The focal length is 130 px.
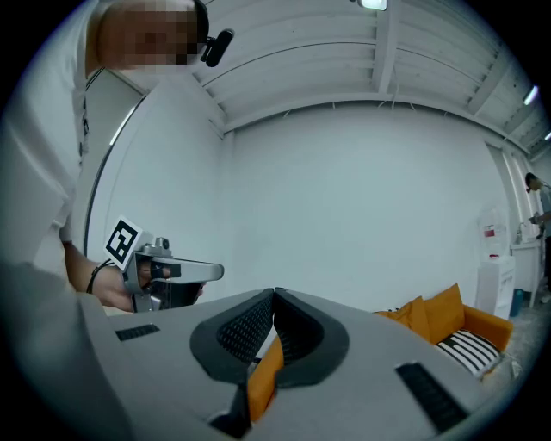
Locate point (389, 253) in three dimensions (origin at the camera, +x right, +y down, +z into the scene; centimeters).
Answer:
(83.0, 25.8, 75.5)

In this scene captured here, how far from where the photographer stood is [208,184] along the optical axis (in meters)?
1.131

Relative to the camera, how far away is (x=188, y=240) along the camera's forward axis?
0.888 metres

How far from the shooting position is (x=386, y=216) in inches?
31.98

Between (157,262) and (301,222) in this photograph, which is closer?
(157,262)

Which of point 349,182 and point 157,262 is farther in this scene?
point 349,182

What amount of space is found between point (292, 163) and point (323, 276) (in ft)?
3.228

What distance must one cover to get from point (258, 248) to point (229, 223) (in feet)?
1.227

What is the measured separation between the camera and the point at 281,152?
3.860 feet

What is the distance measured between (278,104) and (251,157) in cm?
63.9

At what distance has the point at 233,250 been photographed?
1119mm

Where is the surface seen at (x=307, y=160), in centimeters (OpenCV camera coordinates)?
(28.3, -51.5, 108.5)

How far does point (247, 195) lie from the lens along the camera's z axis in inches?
46.81

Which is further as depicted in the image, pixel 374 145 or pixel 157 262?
pixel 374 145

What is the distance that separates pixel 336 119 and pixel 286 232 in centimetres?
126.1

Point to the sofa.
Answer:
[448,313]

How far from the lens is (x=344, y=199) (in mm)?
940

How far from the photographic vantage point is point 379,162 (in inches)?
35.17
